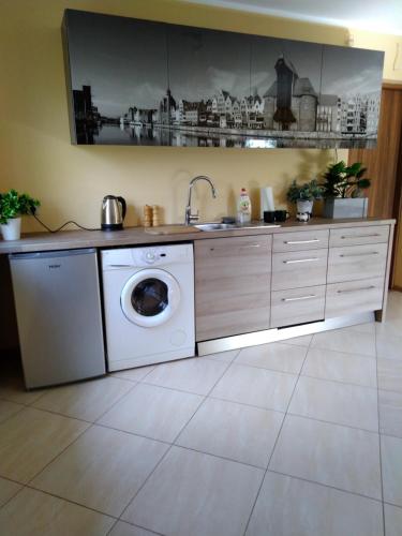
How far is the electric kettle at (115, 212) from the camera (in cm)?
256.8
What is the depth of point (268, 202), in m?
3.047
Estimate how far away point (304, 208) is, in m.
3.055
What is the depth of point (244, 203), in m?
2.990
